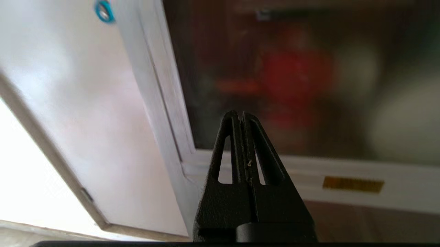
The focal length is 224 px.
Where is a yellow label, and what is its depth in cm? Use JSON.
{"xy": [352, 184], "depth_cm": 36.5}
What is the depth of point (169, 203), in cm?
93.1
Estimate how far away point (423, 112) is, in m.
0.286
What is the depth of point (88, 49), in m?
0.577
